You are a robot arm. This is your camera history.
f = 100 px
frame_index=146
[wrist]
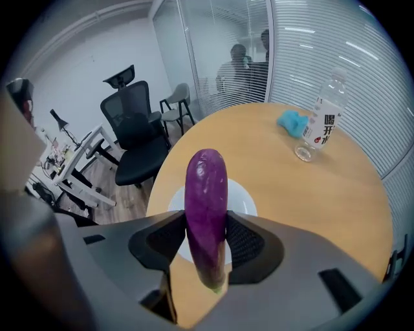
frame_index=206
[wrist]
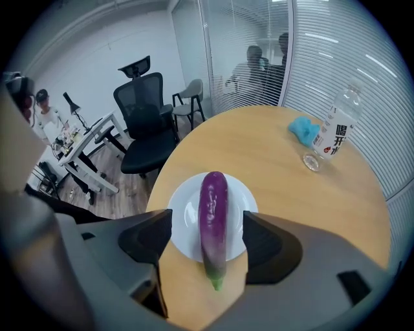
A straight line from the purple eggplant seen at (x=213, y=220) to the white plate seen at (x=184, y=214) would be 6.5 cm long.
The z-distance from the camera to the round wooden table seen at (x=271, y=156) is 22.6 cm.
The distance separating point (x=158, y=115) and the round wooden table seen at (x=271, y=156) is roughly 102.9 cm.
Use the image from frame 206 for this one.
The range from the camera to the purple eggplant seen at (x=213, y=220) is 11.3 cm.
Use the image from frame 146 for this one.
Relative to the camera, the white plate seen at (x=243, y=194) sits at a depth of 16.5 cm.
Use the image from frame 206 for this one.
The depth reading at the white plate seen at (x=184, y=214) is 15.5 cm.
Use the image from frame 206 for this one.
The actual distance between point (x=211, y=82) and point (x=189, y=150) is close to 144.9 cm.
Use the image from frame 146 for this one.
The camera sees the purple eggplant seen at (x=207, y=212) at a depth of 8.1 cm.
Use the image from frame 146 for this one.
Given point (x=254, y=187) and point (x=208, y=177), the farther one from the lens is point (x=254, y=187).
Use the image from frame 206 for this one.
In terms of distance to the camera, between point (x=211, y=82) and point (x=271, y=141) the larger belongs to point (x=211, y=82).
